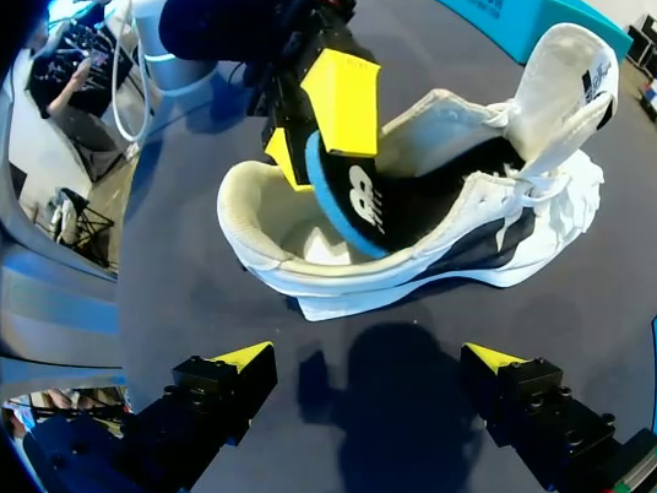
In camera coordinates, the spot at pixel (459, 64) has a depth of 25.5 centimetres.
The range from the camera to the spot at pixel (373, 395) is 16.8 centimetres.
Along the camera's viewing axis, the spot at pixel (288, 49) is 10.9 centimetres out.
The distance from the camera to the spot at pixel (223, 103) is 32.3 centimetres.
The z-distance from the camera to the spot at pixel (275, 427) is 17.5 centimetres.
